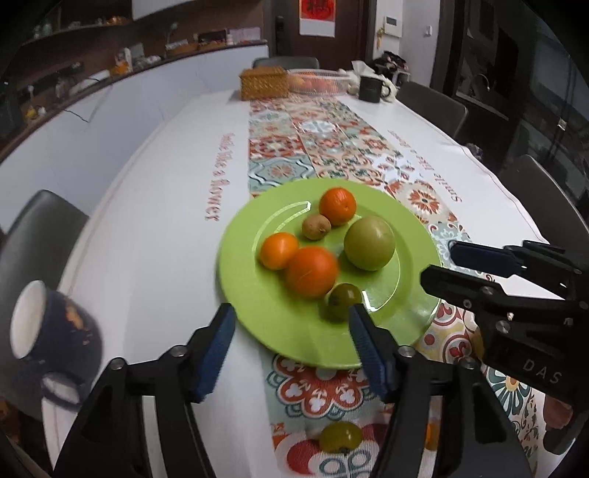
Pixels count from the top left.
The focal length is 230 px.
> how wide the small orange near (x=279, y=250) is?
About 1.5 in.
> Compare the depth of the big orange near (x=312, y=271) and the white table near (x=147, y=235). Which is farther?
The white table.
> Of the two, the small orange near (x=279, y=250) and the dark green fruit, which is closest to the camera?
The dark green fruit.
